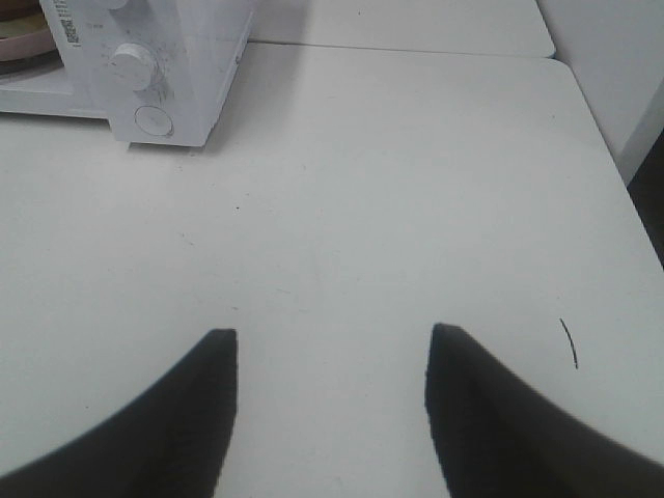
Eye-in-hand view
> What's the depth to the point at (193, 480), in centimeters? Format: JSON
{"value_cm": 8.4}
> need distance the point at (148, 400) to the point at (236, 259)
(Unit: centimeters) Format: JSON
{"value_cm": 37.5}
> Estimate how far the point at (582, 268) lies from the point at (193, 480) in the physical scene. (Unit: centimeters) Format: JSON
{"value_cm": 44.7}
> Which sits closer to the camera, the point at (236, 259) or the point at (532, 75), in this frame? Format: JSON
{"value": "point at (236, 259)"}
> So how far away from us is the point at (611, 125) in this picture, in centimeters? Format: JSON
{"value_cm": 56.8}
